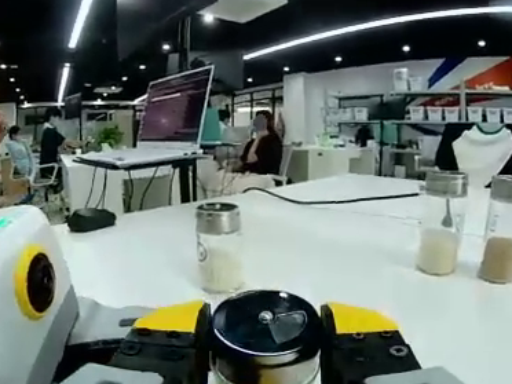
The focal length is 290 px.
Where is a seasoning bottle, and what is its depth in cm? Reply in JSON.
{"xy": [218, 219], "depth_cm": 27.4}
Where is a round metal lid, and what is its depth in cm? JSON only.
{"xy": [260, 325], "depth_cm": 10.0}
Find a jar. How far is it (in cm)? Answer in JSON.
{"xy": [443, 201], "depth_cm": 28.3}
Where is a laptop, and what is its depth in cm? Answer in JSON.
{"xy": [172, 120], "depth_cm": 84.2}
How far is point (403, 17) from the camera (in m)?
3.164
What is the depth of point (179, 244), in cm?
42.1
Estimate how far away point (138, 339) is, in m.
0.071
